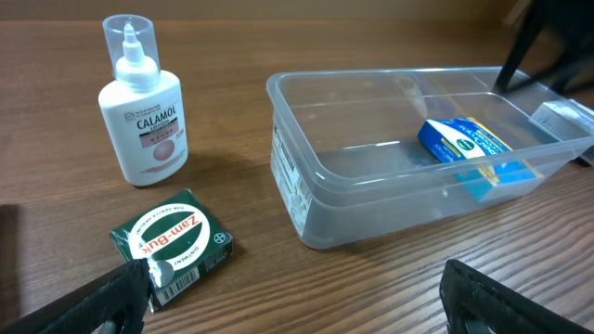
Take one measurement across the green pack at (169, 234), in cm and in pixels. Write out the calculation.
Physical size ≈ 6.5 cm
Edge pixels: (153, 206), (196, 281)
Apparent size = sqrt((196 - 153)^2 + (281 - 206)^2) = 86 px
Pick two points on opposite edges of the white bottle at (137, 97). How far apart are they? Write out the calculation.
Physical size ≈ 5.8 cm
Edge pixels: (101, 110), (179, 84)
Apparent size = sqrt((179 - 101)^2 + (110 - 84)^2) = 82 px
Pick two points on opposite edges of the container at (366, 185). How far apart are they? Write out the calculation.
Physical size ≈ 15.4 cm
Edge pixels: (428, 68), (435, 219)
Apparent size = sqrt((435 - 428)^2 + (219 - 68)^2) = 151 px
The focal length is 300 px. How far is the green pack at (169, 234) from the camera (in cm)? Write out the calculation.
Distance from the camera = focal length * physical size / apparent size = 300 * 6.5 / 86 = 22.7 cm
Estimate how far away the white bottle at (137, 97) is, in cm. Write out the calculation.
Distance from the camera = focal length * physical size / apparent size = 300 * 5.8 / 82 = 21.2 cm
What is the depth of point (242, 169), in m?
0.307
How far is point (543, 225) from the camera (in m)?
0.320
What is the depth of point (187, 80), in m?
0.406
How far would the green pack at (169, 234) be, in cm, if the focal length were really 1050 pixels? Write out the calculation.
Distance from the camera = focal length * physical size / apparent size = 1050 * 6.5 / 86 = 79.4 cm
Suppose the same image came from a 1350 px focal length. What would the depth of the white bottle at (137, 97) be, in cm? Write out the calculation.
Distance from the camera = focal length * physical size / apparent size = 1350 * 5.8 / 82 = 95.5 cm
